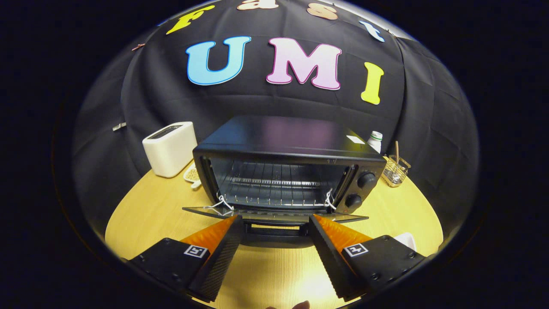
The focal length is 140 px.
Q: how far away is the white slot toaster located at (169, 148) from the camera in this shot
Tell me briefly.
A: About 0.354 m.
Q: From this vantage point, how far off is the surface at (370, 226)? Tell me briefly.
A: 0.261 m, roughly.
Q: Which object has the greater depth, the surface at (253, 131) or the surface at (293, 156)? Tell me briefly.
A: Looks like the surface at (253, 131).
Q: From the camera, how far is the surface at (385, 164)? Answer in a sentence.
A: The camera is 0.202 m from the surface at (385, 164).
Q: does the surface at (276, 95) exceed 1.4 m in distance from the camera
A: no
